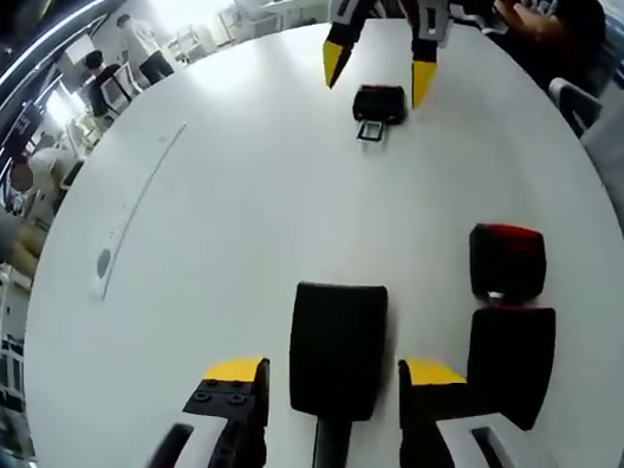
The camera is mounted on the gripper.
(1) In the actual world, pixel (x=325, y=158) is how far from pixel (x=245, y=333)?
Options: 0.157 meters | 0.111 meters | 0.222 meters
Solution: 0.157 meters
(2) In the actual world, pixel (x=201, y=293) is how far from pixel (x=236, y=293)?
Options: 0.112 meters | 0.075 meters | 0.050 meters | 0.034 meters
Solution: 0.034 meters
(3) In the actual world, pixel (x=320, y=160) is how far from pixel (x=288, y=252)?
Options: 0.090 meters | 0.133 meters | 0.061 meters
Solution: 0.090 meters
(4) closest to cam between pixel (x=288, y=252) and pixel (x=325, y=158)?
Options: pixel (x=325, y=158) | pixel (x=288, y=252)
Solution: pixel (x=288, y=252)
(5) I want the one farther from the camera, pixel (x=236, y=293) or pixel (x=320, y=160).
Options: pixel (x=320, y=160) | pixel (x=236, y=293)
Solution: pixel (x=320, y=160)
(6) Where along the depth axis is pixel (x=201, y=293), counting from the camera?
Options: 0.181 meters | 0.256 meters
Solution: 0.181 meters
